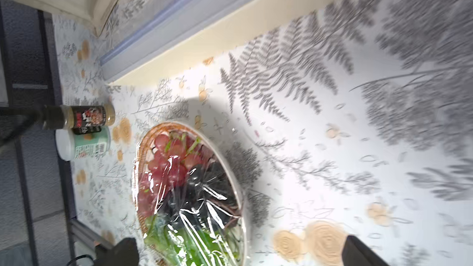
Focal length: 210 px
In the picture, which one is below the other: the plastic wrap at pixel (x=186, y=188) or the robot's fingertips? the robot's fingertips
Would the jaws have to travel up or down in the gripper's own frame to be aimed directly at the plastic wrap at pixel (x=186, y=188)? down
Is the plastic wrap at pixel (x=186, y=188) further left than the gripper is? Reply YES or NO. YES
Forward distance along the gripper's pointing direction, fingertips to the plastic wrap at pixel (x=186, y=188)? 11.5 cm
